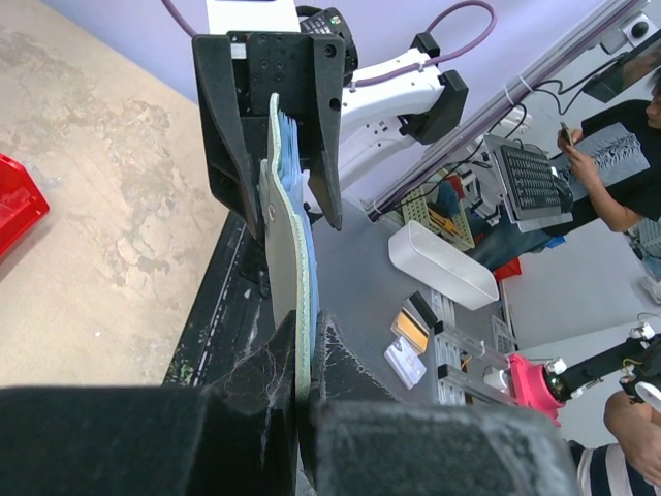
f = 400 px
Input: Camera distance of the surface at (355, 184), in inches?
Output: 39.7
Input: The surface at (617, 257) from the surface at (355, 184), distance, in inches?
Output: 96.3
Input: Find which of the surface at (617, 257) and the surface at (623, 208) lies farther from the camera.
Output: surface at (617, 257)
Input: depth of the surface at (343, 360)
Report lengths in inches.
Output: 3.7
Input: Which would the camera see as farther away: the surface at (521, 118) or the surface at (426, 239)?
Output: surface at (426, 239)
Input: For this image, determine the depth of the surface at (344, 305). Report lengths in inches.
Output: 31.6
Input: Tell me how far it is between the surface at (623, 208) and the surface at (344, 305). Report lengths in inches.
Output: 51.3
